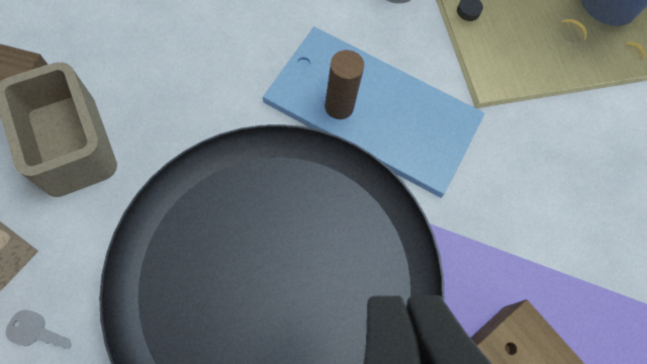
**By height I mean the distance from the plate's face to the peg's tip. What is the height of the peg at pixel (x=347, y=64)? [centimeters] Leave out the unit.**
5.5

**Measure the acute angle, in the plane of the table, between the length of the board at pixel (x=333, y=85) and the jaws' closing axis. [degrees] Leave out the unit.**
30

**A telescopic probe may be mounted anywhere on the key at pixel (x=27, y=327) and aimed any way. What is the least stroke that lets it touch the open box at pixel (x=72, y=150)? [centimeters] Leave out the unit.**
7.7

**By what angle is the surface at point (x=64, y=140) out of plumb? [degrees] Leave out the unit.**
90

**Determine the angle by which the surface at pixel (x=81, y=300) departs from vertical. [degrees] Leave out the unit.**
90

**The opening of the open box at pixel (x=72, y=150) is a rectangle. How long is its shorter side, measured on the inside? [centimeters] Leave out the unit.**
3.9

